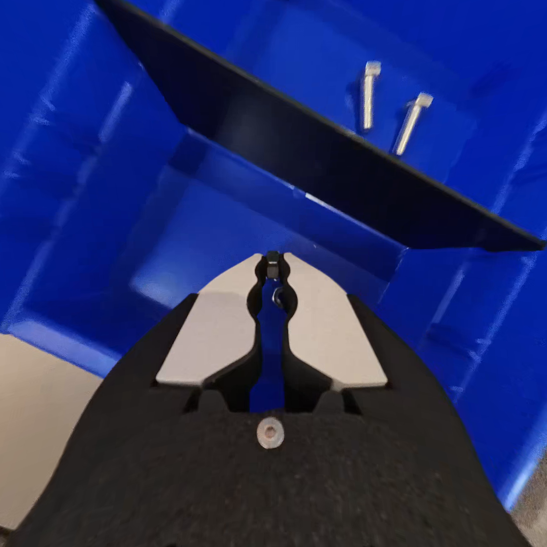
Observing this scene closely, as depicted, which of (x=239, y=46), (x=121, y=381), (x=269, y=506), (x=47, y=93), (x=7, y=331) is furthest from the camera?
(x=239, y=46)

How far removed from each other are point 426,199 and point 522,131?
0.095 m

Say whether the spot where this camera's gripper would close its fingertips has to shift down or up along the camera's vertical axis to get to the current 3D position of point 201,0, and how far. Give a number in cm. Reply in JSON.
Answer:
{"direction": "up", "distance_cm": 13.8}

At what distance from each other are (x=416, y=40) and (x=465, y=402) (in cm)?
22.8

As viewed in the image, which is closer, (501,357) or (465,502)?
(465,502)

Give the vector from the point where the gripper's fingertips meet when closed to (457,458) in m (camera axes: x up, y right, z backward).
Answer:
(-0.049, 0.039, 0.095)

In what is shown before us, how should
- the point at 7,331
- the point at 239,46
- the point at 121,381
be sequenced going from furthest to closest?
the point at 239,46, the point at 7,331, the point at 121,381

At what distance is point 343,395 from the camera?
0.202 feet

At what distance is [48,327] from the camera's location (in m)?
0.116

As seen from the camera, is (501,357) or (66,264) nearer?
(501,357)

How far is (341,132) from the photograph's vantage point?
88 millimetres

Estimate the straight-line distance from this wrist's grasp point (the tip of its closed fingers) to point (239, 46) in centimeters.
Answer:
15.2

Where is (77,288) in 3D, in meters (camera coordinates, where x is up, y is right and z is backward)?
(-0.009, -0.121, -0.141)

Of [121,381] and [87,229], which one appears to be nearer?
[121,381]

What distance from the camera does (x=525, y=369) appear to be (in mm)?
85

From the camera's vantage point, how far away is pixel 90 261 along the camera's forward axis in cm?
14.1

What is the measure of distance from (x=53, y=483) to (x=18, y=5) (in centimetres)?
13.1

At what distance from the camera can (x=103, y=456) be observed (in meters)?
0.049

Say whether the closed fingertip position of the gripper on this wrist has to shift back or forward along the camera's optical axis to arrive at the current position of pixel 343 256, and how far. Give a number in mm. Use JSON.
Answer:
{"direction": "forward", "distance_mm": 27}

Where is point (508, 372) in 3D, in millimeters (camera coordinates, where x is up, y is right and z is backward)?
(-39, 91, -89)

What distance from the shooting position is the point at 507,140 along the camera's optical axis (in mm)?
138

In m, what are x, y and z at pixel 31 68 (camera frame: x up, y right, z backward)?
(0.071, -0.083, -0.079)

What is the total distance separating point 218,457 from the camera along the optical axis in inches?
1.79

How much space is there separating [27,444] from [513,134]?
38.3 cm

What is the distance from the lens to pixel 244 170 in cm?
16.4

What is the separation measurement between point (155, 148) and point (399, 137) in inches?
6.52

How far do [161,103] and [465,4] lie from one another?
188 mm
